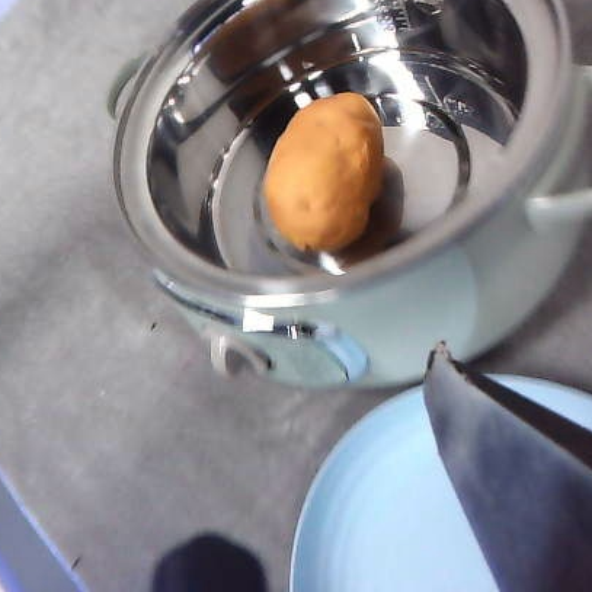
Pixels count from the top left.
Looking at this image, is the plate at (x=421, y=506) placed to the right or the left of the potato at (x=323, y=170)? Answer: Right
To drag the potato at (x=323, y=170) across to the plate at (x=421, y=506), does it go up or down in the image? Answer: Down
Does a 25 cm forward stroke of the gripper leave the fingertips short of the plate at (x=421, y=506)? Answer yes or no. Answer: No
